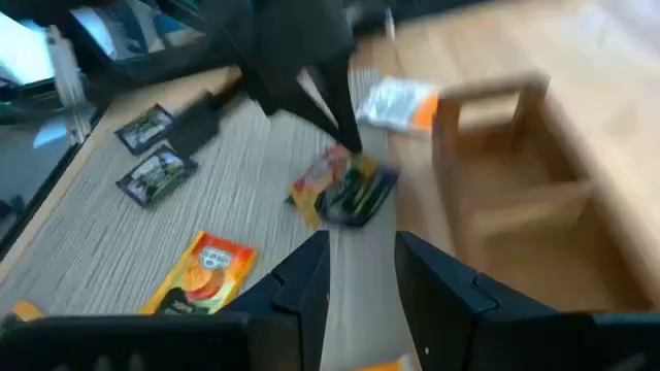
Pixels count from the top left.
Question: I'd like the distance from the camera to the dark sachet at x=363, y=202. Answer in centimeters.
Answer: 25.7 cm.

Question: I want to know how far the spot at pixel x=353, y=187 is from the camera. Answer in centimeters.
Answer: 26.7 cm.

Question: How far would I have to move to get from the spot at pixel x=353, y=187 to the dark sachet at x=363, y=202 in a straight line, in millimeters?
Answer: 17 mm.

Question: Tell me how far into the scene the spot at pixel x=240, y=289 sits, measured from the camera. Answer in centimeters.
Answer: 23.9 cm.

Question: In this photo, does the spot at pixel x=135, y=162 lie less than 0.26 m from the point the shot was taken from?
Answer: Nope.

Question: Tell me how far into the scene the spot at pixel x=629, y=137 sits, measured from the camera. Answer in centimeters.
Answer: 24.4 cm.

